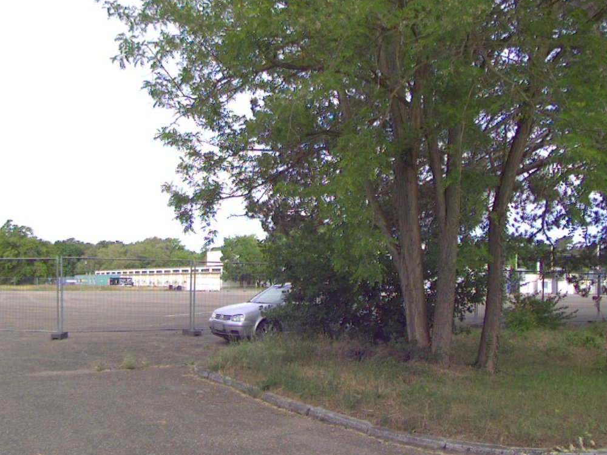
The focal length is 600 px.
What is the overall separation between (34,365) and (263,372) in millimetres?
4299

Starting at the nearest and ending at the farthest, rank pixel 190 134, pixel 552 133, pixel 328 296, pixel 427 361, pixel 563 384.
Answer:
pixel 552 133
pixel 563 384
pixel 427 361
pixel 190 134
pixel 328 296

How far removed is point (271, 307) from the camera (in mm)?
11695

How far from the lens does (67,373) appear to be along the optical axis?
28.8ft

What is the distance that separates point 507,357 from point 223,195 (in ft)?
19.0

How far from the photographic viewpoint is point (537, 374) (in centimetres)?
888

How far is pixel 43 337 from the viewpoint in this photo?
13181 millimetres

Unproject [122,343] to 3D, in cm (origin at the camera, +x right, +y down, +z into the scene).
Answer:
(-396, 241, 1257)

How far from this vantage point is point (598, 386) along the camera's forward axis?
7.57m

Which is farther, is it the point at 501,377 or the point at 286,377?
the point at 501,377

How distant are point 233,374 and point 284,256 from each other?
2.74 m

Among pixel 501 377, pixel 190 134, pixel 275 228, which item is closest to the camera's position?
pixel 501 377

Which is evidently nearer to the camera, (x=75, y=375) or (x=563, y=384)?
(x=563, y=384)

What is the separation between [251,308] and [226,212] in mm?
2810

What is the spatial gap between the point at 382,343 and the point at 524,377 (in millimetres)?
2236

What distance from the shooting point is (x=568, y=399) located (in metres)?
7.21

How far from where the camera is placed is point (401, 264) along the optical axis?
9595 mm

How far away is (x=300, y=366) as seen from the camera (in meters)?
8.83

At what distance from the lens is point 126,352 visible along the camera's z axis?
1068cm

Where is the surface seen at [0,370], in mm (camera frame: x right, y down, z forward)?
(-4807, 2178, 8859)

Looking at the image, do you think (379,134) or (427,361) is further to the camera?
(427,361)

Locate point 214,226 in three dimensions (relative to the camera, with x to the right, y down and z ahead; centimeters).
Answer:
(-171, -3, 1127)

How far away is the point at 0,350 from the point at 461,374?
8.55m
